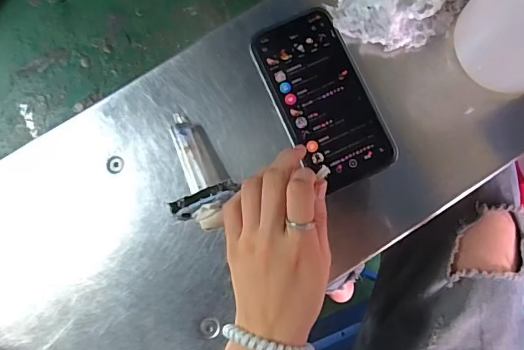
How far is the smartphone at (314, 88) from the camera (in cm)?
35.8
